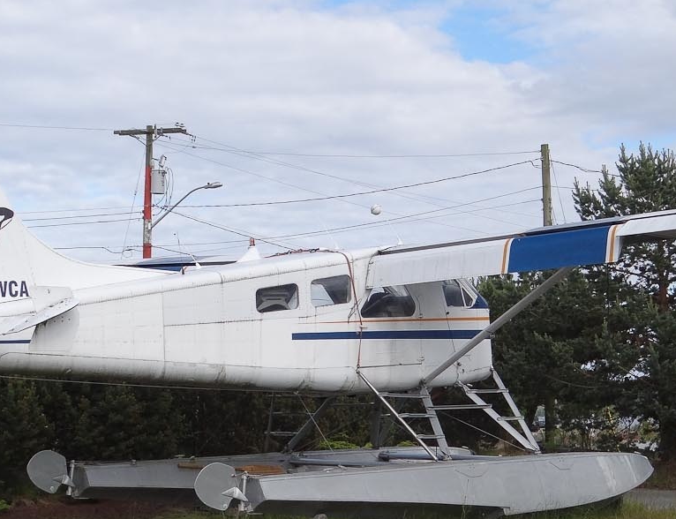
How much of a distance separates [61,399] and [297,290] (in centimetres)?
511

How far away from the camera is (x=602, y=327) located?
1986 centimetres

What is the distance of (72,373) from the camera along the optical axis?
11.4m

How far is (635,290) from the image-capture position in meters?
20.3

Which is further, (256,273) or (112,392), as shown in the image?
(112,392)

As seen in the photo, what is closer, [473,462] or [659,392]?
[473,462]

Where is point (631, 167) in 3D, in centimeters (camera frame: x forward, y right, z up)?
(2146, 549, 173)

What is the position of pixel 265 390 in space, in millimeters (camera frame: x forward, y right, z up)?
(13104, -817, -1482)

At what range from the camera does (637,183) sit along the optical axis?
21.2 metres

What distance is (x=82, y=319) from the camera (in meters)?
11.4

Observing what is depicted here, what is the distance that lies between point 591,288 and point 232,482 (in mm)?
10997

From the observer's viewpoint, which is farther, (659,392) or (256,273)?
(659,392)

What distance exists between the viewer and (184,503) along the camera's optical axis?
13.8m

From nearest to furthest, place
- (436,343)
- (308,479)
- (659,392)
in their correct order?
(308,479), (436,343), (659,392)

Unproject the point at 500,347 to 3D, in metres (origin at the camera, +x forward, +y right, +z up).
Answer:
(21.26, 3.01, -1.63)

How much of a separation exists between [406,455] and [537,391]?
6.96 m

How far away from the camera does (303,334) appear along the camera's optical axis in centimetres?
1320

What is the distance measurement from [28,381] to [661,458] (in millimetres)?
10892

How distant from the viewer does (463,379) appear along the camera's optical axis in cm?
1494

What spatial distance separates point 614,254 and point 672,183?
9873mm

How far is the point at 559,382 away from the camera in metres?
20.2

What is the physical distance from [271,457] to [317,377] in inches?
70.2

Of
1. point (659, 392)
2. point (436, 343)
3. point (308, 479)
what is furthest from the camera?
point (659, 392)
